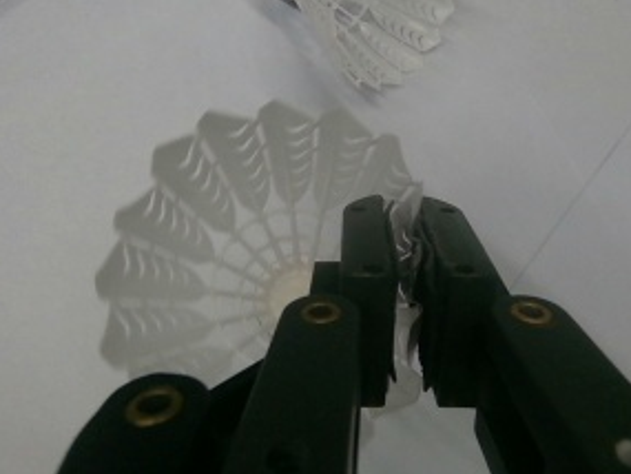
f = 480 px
- Tell me if the spot at x=9, y=102 is nearer to the camera than 30 cm. Answer yes or no.
- yes
- Is the spot at x=63, y=167 nearer to the camera than the spot at x=556, y=266, or the other way round?
- the spot at x=556, y=266
- The spot at x=211, y=320 vs the spot at x=357, y=277: how much deeper into the scene is the first?
- 7.8 cm
